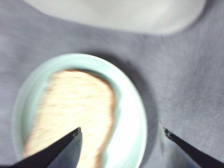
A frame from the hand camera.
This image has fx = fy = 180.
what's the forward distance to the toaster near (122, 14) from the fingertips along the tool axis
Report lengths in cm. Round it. about 10 cm
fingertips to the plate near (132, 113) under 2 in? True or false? false
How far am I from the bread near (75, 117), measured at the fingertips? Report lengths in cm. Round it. about 13 cm
